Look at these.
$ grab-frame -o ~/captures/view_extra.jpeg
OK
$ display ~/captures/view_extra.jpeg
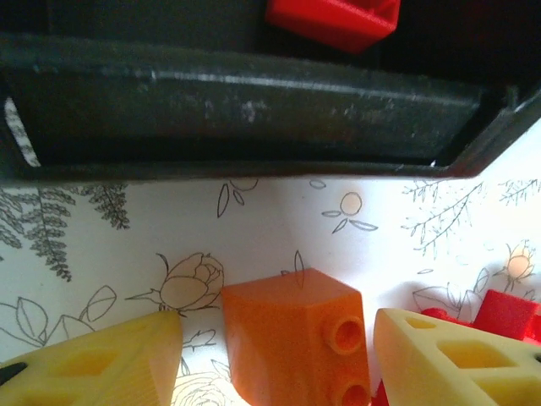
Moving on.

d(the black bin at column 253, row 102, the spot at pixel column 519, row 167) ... 13.9 centimeters.
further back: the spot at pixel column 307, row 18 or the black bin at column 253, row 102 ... The spot at pixel column 307, row 18.
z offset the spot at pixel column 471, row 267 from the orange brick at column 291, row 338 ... 5.9 centimeters.
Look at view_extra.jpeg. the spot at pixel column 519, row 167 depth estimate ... 14.2 centimeters.
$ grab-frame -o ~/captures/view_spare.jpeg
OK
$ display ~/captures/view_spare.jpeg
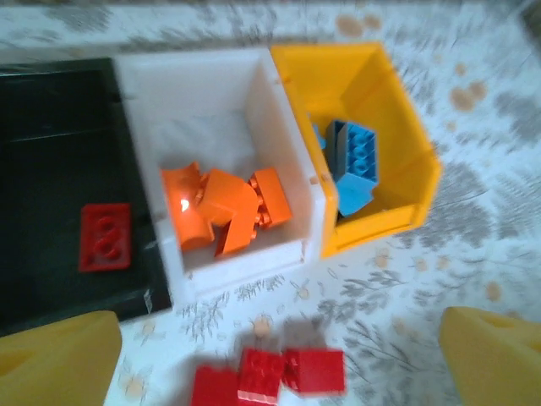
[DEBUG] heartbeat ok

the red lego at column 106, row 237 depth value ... 24.5 centimeters.
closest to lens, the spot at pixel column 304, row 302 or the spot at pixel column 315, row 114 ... The spot at pixel column 304, row 302.
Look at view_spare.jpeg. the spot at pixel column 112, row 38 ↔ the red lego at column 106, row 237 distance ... 21.1 centimeters.
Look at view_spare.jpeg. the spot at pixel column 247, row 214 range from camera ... 26.9 centimeters.
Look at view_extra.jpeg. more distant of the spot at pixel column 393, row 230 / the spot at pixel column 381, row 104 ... The spot at pixel column 393, row 230.
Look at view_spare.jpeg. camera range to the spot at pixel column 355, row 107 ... 35.6 centimeters.
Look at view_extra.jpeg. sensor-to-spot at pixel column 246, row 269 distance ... 10.3 centimeters.
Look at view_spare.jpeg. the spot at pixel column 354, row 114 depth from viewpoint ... 36.0 centimeters.
